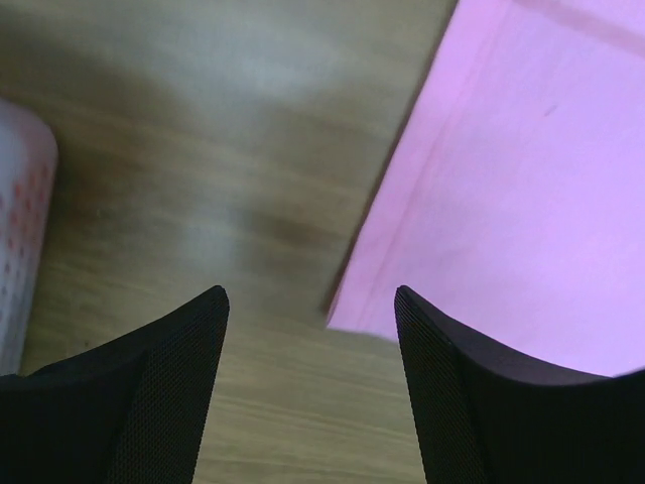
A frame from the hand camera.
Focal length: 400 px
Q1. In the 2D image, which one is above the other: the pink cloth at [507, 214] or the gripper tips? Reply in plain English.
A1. In the 2D image, the pink cloth at [507, 214] is above the gripper tips.

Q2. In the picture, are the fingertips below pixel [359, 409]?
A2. No.

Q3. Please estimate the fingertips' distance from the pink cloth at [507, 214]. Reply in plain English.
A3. Straight-line range from the fingertips to the pink cloth at [507, 214]: 0.112 m.

